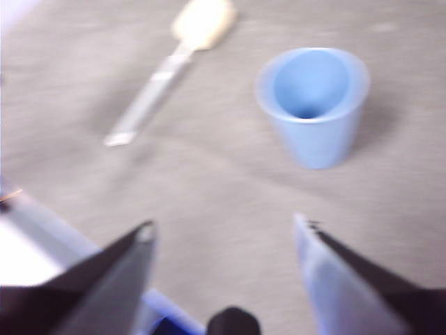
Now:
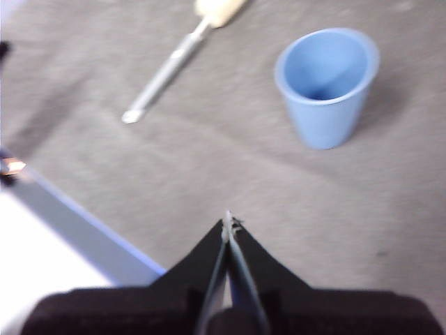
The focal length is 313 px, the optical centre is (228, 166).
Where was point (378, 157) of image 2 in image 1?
[376, 175]
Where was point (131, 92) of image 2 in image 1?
[118, 115]
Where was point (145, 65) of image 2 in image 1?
[133, 88]
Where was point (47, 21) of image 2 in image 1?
[29, 45]
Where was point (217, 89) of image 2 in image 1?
[208, 110]
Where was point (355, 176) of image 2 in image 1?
[355, 195]
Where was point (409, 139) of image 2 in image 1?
[406, 156]
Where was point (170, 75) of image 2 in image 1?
[158, 97]
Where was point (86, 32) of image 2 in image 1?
[70, 56]
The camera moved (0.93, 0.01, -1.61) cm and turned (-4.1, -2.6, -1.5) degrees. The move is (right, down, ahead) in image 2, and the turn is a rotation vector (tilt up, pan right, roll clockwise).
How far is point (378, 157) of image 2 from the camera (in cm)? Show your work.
Match in image 1: (376, 175)
Lens distortion: small
Without the rotation = (376, 175) rotated by (4.1, 2.6, 1.5) degrees = (394, 157)
Disparity in x = 394 - 378 = 16 px
Pixels from centre = 394 - 228 = 166 px
Depth = (focal length · move right - pixels from centre · move ahead) / disparity = (313 · 0.93 - 166 · (-1.61)) / 16 = (291.09 - (-267.26)) / 16 = 558.35 / 16 = 34.9 cm
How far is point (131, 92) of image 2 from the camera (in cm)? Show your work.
Match in image 1: (118, 115)
Lens distortion: small
Without the rotation = (118, 115) rotated by (4.1, 2.6, 1.5) degrees = (134, 90)
Disparity in x = 134 - 131 = 3 px, too small to triangulate
Estimated depth ≈ 48.2 cm
